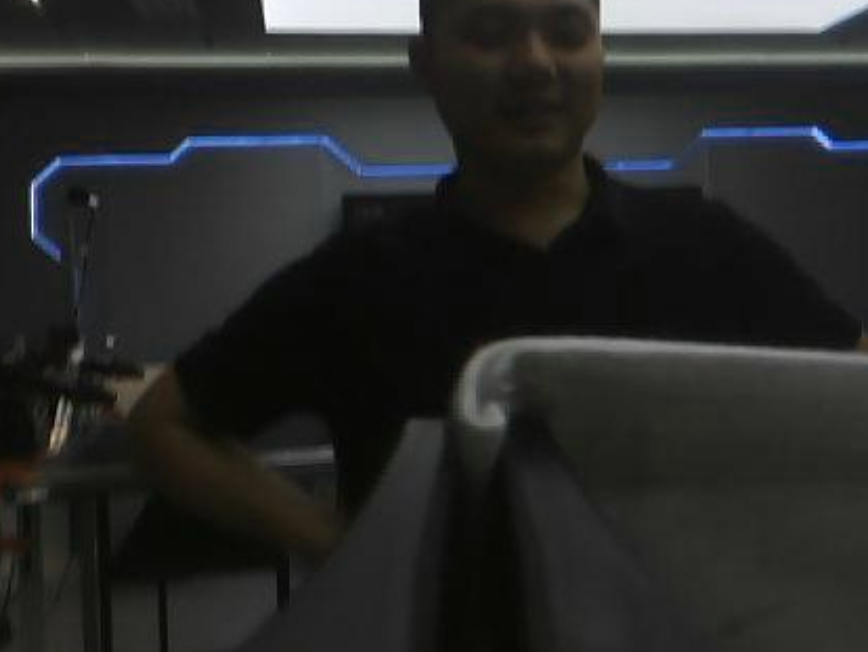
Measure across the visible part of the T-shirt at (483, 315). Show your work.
Physical size ~ 50.8 cm
Edge pixels: (194, 410), (754, 227)
Size in the image = sqrt((754 - 194)**2 + (410 - 227)**2) = 589 px
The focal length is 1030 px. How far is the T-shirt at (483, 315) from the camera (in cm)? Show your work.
Distance from the camera = focal length * physical size / size in the image = 1030 * 50.8 / 589 = 88.8 cm
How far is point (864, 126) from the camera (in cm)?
434.4
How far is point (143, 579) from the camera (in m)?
2.32
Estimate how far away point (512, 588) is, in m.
0.09
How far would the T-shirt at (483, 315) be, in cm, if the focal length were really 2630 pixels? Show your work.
Distance from the camera = focal length * physical size / size in the image = 2630 * 50.8 / 589 = 226.8 cm
